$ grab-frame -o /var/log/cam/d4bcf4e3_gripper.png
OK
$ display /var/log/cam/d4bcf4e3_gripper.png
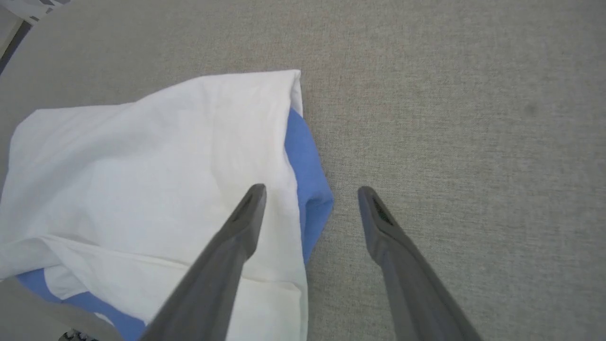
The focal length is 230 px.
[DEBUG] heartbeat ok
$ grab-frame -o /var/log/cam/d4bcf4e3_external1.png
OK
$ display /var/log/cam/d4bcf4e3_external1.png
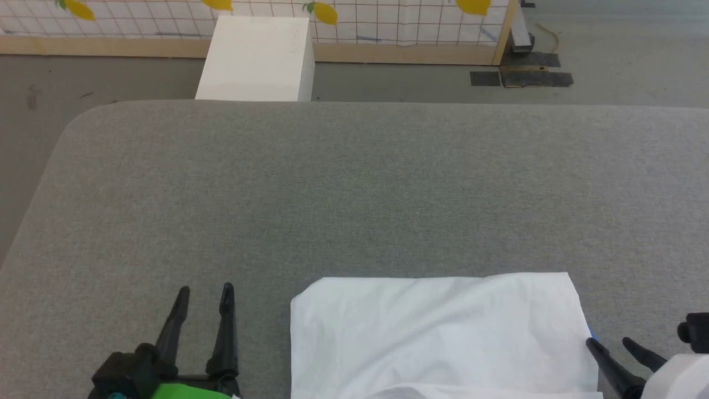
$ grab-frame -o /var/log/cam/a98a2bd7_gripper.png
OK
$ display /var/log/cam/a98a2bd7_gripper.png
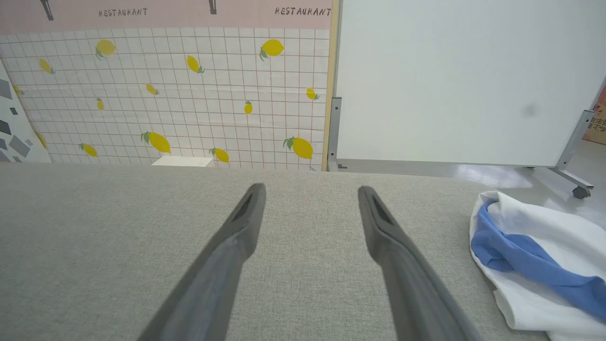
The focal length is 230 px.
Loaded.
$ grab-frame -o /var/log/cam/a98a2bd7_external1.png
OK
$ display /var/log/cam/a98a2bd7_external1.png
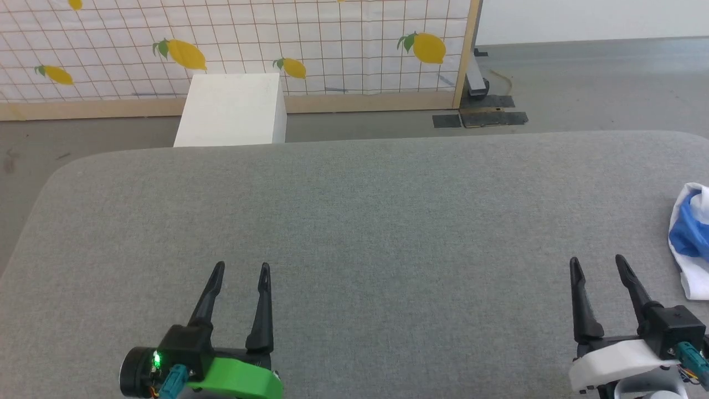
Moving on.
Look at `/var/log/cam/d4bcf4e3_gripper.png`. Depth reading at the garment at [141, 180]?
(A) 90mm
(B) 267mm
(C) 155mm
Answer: (C)
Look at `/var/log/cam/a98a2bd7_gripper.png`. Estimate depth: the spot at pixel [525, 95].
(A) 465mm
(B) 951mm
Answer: (B)
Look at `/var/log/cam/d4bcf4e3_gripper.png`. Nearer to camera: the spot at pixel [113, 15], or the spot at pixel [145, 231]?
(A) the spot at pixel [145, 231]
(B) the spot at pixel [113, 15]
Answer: (A)
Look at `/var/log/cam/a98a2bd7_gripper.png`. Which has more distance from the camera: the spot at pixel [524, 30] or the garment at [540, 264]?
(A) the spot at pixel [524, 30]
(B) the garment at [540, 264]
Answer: (A)
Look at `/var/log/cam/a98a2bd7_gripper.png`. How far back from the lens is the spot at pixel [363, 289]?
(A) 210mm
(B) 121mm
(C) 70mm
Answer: (A)
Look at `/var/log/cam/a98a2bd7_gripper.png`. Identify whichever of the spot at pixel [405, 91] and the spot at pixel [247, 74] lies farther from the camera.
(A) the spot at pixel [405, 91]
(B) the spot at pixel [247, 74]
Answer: (A)
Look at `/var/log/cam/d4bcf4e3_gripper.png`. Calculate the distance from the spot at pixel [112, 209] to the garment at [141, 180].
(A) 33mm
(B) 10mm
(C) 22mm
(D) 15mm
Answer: (A)
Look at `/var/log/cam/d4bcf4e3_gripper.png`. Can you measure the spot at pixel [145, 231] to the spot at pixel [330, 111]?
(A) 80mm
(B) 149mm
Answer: (B)
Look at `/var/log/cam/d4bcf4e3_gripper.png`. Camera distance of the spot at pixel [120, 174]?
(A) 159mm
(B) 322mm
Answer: (A)
